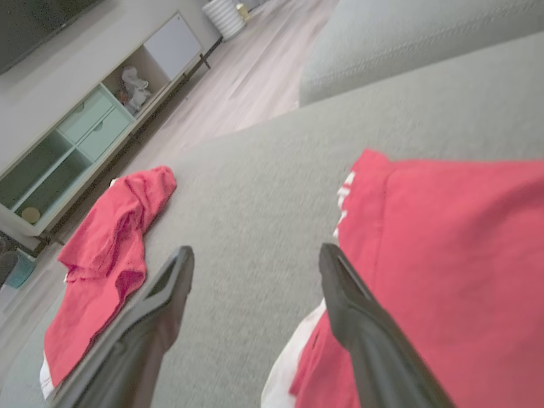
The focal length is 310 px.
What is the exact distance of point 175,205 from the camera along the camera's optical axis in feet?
1.264

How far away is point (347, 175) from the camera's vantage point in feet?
0.790

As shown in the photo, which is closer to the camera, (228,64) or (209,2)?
(228,64)

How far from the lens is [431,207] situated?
5.21 inches

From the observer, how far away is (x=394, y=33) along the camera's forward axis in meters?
0.462

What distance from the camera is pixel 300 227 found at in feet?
0.749

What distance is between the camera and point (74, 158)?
2.014 m

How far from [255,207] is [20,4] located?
264.0 cm

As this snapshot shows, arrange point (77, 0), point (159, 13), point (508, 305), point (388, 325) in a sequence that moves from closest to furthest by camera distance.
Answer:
point (388, 325) < point (508, 305) < point (77, 0) < point (159, 13)

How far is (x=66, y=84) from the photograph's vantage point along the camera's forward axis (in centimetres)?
219.9

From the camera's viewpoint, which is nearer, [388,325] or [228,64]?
[388,325]

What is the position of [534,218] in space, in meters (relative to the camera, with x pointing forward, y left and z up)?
(0.113, -0.092, -0.005)

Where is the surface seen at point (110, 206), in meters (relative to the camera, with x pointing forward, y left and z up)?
(0.372, 0.198, -0.003)

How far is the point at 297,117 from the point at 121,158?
8.063 feet

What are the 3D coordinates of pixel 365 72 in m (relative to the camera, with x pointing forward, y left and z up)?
(0.483, -0.137, 0.193)

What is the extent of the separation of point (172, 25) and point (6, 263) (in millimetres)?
2836

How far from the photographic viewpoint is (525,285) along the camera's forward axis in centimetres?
10.7

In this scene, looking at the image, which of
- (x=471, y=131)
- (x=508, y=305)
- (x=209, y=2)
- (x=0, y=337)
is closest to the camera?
(x=508, y=305)

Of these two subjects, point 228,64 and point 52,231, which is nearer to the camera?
point 52,231

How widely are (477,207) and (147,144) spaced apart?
2.454m

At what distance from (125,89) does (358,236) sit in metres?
2.832

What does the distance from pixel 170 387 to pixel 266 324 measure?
83mm

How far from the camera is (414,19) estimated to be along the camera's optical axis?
0.449 m
